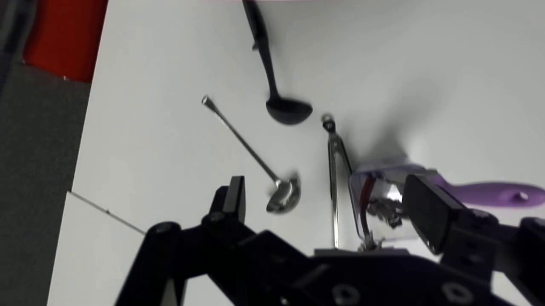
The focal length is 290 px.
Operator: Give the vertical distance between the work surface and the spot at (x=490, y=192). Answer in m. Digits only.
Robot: 0.26
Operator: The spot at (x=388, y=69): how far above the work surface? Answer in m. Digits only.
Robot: 0.00
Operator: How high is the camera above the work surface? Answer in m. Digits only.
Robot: 0.60
